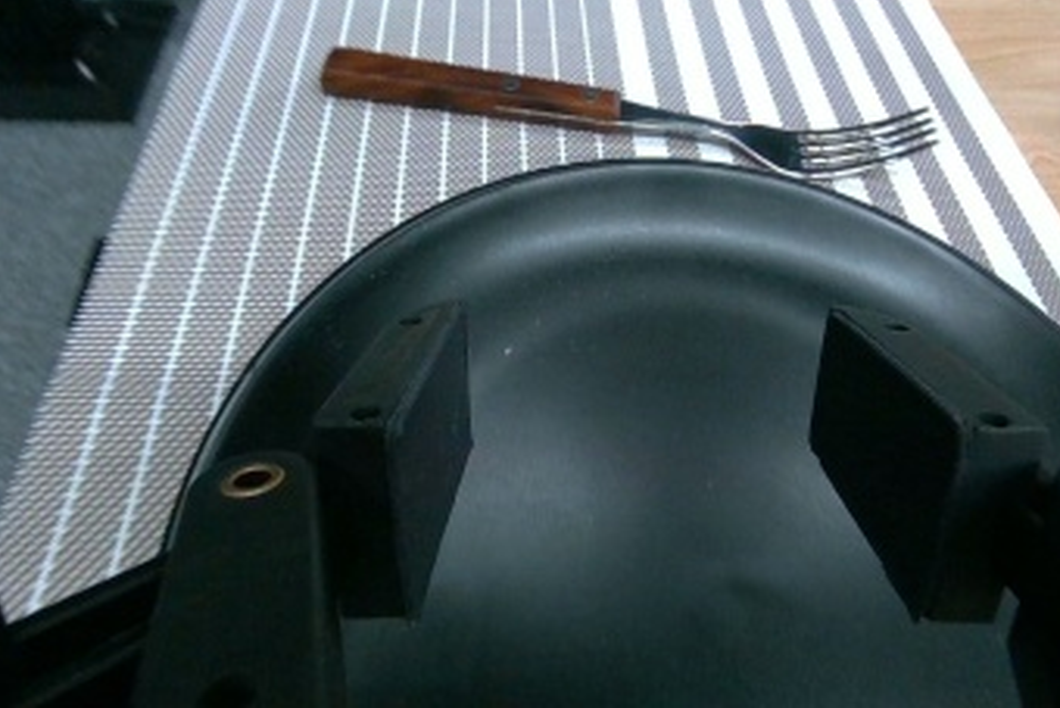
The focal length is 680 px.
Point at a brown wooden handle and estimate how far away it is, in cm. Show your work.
Pixel: (381, 76)
Edges: (322, 69), (619, 111)
Apparent size = sqrt((619 - 322)^2 + (111 - 69)^2) = 300 px
Physical size ≈ 9.8 cm
Depth = focal length * physical size / apparent size = 680 * 9.8 / 300 = 22.2 cm
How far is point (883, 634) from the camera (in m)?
0.145
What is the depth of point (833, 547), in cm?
15.4
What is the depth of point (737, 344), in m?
0.178
